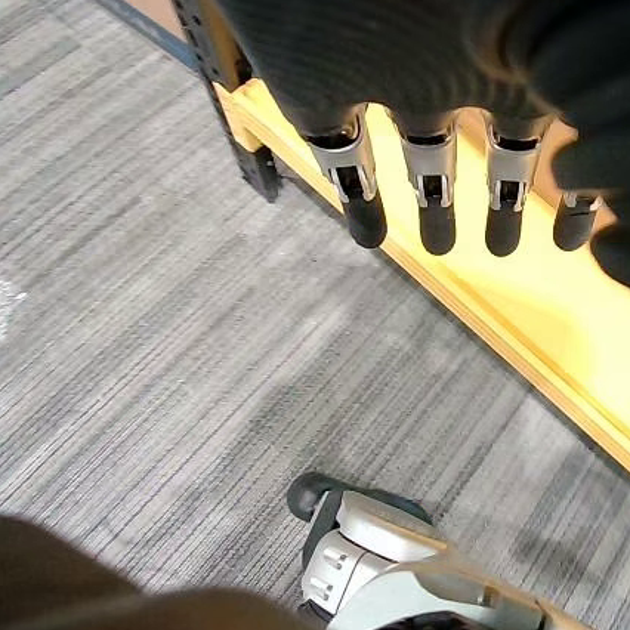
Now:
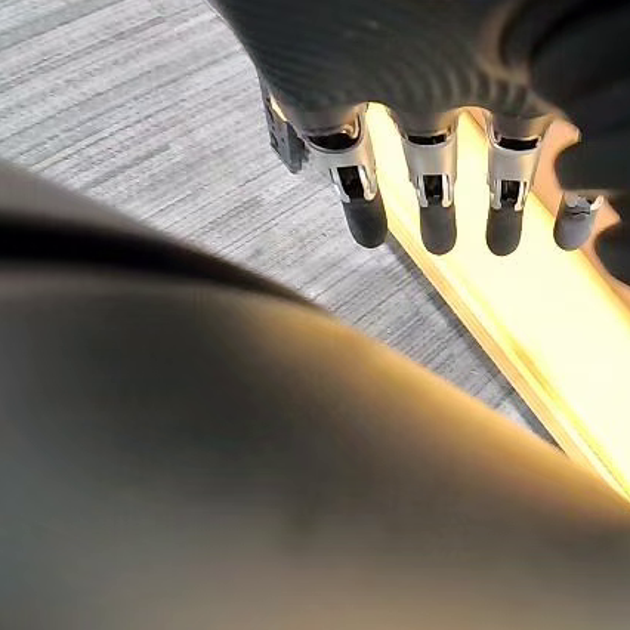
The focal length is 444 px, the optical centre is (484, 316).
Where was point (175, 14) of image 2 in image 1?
[119, 60]
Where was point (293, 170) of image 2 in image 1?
[270, 200]
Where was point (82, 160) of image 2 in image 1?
[54, 229]
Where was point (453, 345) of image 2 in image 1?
[465, 350]
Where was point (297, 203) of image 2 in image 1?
[281, 232]
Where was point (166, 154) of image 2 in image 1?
[138, 207]
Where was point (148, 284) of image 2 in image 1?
moved
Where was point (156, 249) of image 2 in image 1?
moved
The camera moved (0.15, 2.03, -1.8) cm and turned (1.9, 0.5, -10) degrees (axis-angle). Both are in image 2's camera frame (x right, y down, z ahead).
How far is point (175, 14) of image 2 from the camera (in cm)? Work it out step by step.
In image 1: (119, 60)
Lens distortion: small
Corrected for the turn = (119, 60) rotated by (-1.9, -0.5, 10) degrees = (168, 19)
Disparity in x = 168 − 175 = -7 px, too small to triangulate
Estimated depth ≈ 72.9 cm
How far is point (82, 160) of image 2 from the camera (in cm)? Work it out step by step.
In image 1: (54, 229)
Lens distortion: small
Corrected for the turn = (54, 229) rotated by (-1.9, -0.5, 10) degrees = (71, 170)
Disparity in x = 71 − 82 = -11 px
Pixels from centre = 71 − 484 = -413 px
Depth = (focal length × move right − pixels from centre × move ahead) / disparity = (444 × 0.15 − (-413) × (-1.8)) / (-11) = (66.6 − 743.4) / (-11) = -676.8 / (-11) = 61.5 cm
